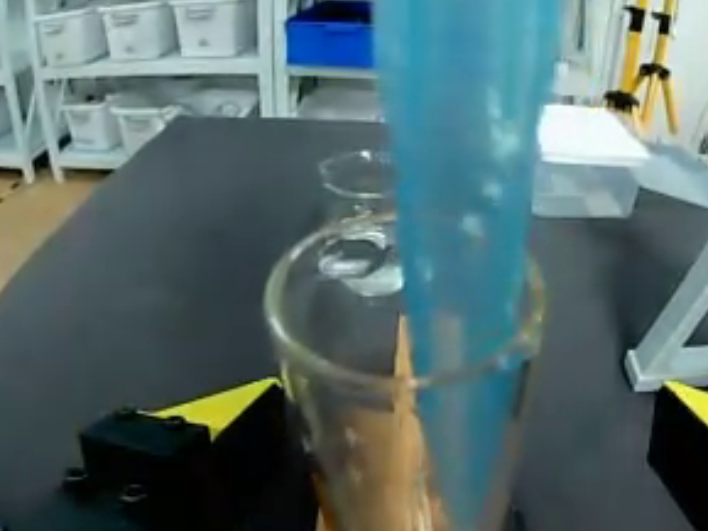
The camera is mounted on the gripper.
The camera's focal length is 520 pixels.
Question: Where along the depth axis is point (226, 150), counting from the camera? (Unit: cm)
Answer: 56.6

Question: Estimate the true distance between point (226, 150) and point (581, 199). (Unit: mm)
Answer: 382

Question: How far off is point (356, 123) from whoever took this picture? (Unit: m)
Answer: 0.627

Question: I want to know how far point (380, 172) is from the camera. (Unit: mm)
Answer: 350

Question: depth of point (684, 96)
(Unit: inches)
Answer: 77.5

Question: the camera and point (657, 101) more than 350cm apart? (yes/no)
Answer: No.

